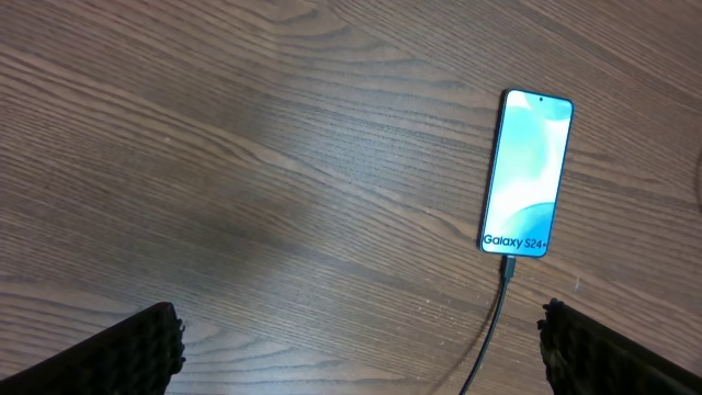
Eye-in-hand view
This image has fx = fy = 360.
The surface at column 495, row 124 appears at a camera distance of 34 cm.
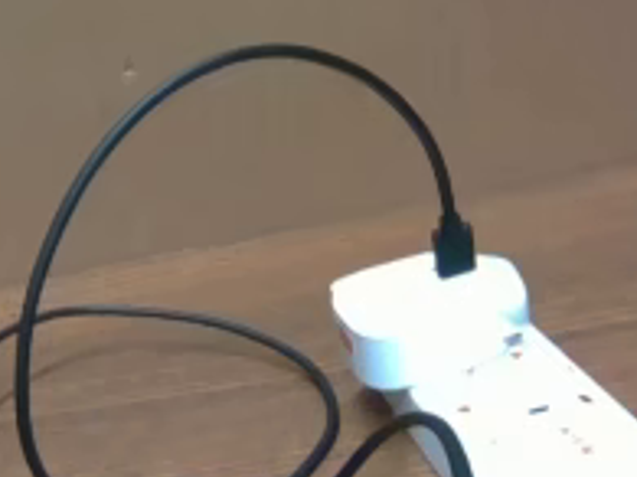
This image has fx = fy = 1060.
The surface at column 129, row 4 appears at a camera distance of 56 cm.
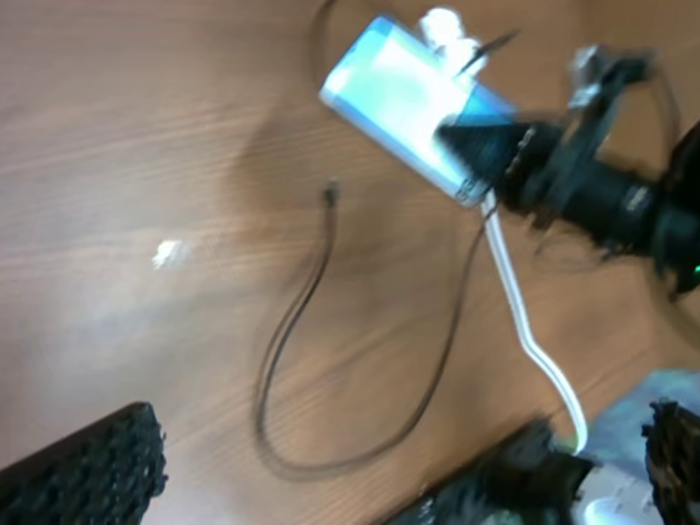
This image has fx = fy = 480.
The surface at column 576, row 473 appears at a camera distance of 48 cm.
